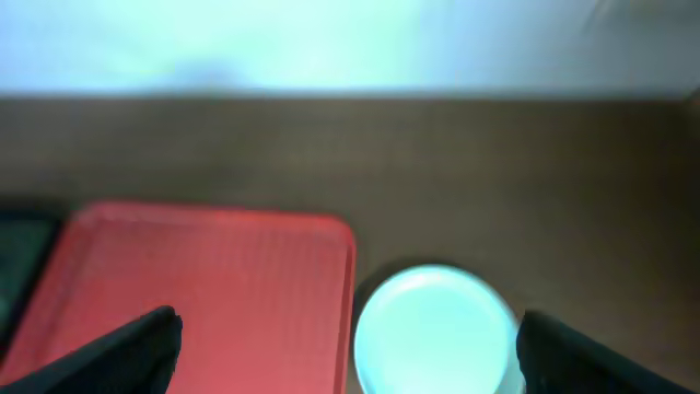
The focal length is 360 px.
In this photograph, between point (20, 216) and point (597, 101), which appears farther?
point (597, 101)

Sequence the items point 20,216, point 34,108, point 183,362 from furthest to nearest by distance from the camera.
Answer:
1. point 34,108
2. point 20,216
3. point 183,362

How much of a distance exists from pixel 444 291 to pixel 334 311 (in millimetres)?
140

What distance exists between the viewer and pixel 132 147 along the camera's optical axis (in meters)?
0.580

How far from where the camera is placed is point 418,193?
1.704 feet

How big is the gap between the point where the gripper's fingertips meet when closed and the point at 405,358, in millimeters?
360

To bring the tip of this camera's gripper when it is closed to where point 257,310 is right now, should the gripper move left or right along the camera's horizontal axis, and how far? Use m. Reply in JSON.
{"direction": "left", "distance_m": 0.113}

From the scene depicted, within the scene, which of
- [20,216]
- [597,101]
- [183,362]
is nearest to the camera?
[183,362]

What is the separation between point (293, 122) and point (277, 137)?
0.128 feet

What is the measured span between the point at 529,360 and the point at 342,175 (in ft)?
1.501

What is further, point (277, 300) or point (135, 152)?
point (135, 152)

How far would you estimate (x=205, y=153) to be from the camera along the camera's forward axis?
56.8 centimetres

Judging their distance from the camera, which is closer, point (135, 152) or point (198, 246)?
point (198, 246)

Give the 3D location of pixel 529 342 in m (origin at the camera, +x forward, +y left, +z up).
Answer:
(0.089, -0.046, -0.037)

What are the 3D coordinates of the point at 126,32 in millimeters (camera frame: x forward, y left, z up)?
(520, 326, 242)

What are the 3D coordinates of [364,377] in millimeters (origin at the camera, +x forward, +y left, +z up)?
(395, -20, -202)

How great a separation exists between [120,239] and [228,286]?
18.0cm

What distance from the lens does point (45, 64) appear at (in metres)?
0.583

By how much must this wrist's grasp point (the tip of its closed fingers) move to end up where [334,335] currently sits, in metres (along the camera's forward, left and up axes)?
(0.338, 0.015, -0.136)

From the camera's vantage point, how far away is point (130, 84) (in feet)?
2.015

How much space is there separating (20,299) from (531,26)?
2.512ft

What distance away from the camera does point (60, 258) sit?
0.486 metres

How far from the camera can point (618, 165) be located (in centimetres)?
52.5

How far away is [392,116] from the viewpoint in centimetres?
58.5

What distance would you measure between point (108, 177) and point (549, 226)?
0.663 m

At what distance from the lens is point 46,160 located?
57.6 centimetres

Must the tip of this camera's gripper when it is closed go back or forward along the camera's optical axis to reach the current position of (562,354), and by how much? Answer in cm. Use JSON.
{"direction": "back", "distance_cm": 1.9}
